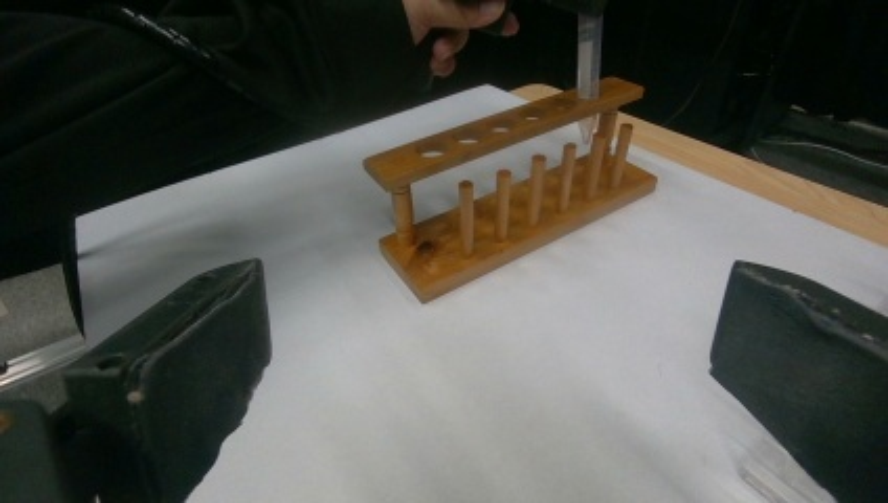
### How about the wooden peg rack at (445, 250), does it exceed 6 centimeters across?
yes

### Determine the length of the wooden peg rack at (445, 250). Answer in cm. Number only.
19.4

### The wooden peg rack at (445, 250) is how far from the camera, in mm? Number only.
336

